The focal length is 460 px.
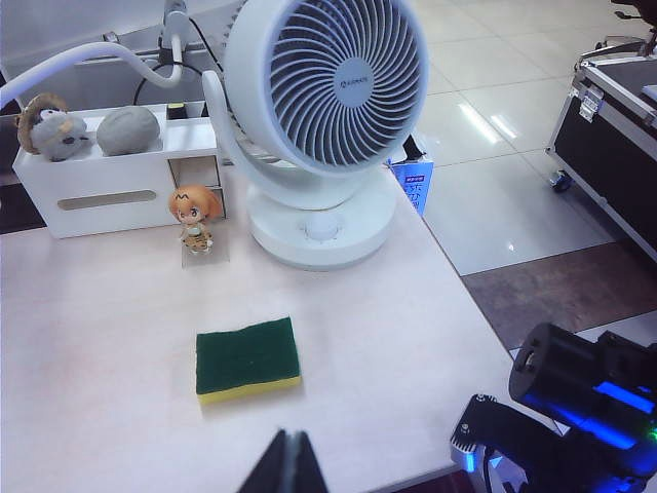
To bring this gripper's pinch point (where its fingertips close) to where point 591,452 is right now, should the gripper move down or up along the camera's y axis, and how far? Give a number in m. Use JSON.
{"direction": "down", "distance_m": 0.109}

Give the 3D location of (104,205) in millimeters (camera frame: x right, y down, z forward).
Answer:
(-306, -55, 615)

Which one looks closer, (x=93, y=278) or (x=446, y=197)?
(x=93, y=278)

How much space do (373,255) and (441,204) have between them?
4.365ft

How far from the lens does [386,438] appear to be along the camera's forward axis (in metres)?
0.457

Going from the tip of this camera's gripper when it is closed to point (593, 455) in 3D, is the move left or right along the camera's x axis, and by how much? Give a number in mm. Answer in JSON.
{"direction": "right", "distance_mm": 193}

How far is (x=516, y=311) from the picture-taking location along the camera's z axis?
152.1cm

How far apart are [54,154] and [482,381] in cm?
55.5

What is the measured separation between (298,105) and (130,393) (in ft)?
1.110

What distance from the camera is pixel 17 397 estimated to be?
18.77 inches

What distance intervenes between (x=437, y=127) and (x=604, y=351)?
211.2 cm

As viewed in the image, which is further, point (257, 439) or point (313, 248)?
point (313, 248)

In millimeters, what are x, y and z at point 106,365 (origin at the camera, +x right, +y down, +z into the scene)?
(-250, 127, 506)

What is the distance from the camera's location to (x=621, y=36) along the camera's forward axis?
3.038 metres

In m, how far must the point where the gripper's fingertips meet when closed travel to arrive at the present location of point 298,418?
0.398

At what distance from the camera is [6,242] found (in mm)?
631

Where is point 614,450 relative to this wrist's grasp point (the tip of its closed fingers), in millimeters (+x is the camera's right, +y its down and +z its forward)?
(200, 102, 227)

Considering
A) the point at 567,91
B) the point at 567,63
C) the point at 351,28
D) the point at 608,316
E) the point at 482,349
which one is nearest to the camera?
the point at 351,28

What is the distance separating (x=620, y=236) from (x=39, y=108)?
6.198 feet

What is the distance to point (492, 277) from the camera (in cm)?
162.1

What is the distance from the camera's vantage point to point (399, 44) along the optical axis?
46.7 centimetres

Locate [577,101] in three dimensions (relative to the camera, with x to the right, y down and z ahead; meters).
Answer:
(0.879, -0.537, 1.717)

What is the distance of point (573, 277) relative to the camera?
1.629m

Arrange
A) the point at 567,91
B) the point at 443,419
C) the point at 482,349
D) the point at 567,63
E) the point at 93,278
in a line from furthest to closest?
the point at 567,63
the point at 567,91
the point at 93,278
the point at 482,349
the point at 443,419

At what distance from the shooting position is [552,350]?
314mm

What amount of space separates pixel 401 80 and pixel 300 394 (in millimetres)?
344

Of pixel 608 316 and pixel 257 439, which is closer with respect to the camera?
pixel 257 439
